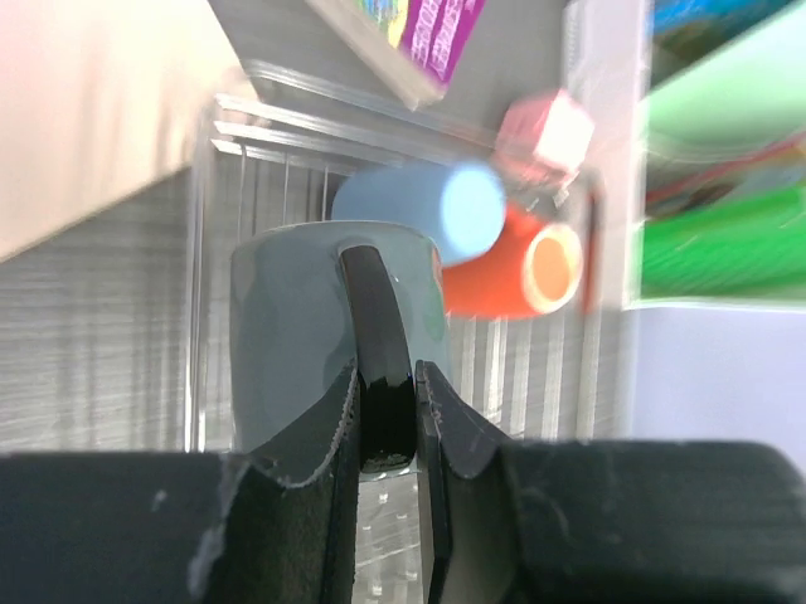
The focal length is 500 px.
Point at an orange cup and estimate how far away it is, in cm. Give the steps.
Location: (527, 276)
Opposite edges: (513, 205), (513, 317)
Span in the image = 317 - 205 = 112 px
Actual span: about 7.9 cm
Distance from the camera = focal length * actual span / span in the image = 500 * 7.9 / 112 = 35.3 cm
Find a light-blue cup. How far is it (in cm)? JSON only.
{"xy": [455, 204], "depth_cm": 28.0}
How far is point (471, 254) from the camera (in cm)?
29.5
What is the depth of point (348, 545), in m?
0.081
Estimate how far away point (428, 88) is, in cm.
39.0
